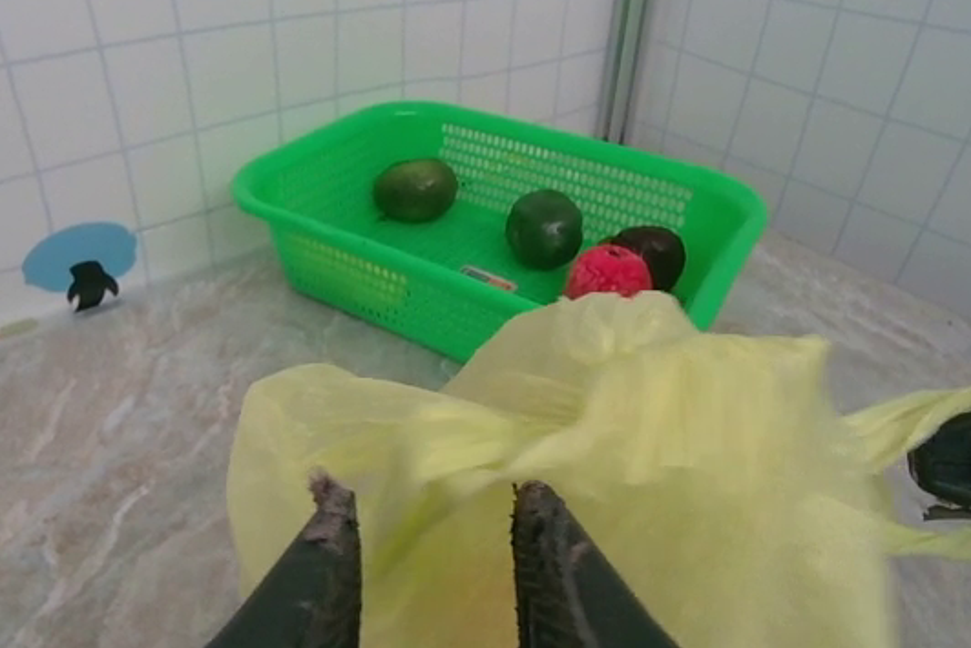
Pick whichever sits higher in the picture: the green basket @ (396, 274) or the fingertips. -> the green basket @ (396, 274)
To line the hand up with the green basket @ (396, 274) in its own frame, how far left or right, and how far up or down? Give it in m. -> 0.025 to the left; 0.151 down
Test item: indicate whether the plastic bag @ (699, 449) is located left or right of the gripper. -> right
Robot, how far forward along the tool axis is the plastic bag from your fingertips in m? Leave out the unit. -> 0.044
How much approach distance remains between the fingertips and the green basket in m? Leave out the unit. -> 0.369
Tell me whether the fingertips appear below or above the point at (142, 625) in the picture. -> above
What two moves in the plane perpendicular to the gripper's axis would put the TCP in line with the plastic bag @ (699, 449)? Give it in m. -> 0.054 to the right; 0.025 down
